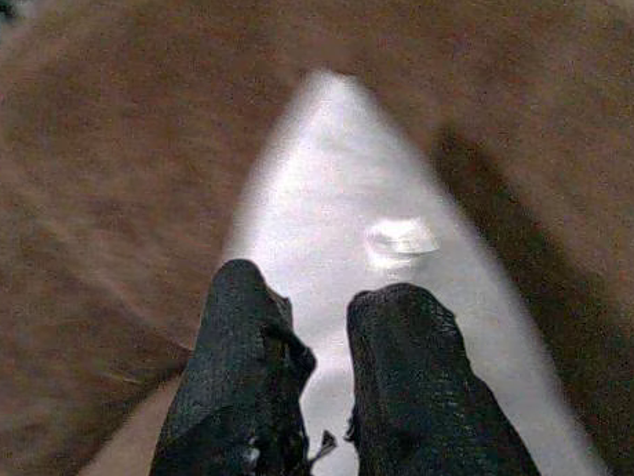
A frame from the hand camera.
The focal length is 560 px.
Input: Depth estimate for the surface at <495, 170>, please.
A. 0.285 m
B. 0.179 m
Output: A.
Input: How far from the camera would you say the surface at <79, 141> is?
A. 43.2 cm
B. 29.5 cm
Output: A.
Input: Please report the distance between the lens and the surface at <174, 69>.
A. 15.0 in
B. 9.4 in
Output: A.
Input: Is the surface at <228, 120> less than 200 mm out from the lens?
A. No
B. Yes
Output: A.
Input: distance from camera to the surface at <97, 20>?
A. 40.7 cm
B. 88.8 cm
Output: A.
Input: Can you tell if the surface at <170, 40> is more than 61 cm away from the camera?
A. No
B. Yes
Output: A.
